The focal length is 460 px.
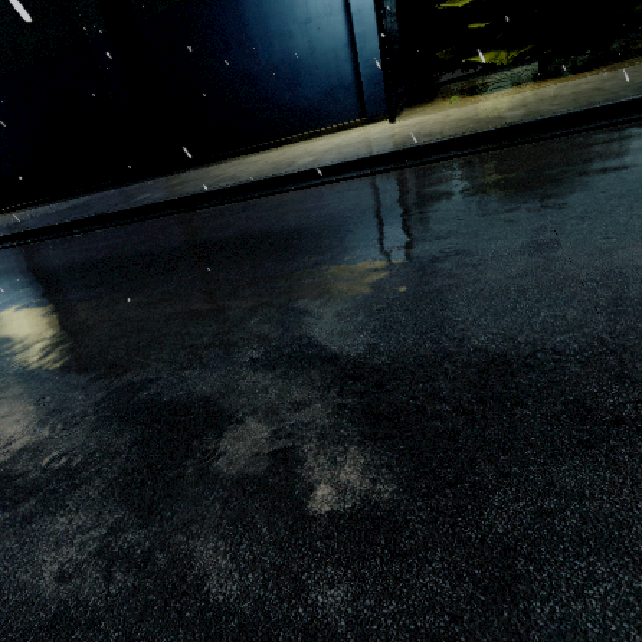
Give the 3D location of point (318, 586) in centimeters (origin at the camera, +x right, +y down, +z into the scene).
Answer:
(-1, 102, 167)

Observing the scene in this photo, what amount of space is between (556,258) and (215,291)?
3.27 m

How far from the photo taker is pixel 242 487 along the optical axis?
223 cm

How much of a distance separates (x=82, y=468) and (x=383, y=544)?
1.91 m

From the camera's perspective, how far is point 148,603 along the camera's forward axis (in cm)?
173

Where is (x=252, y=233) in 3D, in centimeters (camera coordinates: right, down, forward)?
(-105, -128, 705)

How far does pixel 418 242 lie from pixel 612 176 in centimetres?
241

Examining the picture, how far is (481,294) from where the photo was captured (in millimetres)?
3587

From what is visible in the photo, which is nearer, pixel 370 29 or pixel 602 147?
pixel 602 147

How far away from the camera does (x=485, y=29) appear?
17.9m

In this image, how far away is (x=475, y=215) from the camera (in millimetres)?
5369

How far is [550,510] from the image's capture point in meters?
1.78

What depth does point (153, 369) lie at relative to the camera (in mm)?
3658

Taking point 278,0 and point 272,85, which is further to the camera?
point 272,85

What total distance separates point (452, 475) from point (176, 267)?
5237mm

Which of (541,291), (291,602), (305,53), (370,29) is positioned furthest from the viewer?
(305,53)

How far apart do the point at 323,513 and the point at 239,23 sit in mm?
19420

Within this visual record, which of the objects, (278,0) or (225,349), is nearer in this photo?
(225,349)

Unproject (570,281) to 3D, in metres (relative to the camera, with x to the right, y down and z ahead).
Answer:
(1.79, -0.26, 3.46)

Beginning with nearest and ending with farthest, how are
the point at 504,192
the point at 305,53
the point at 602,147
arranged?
1. the point at 504,192
2. the point at 602,147
3. the point at 305,53

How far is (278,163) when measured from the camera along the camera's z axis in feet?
39.3

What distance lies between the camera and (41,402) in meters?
3.56

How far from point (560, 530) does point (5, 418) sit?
3.82m
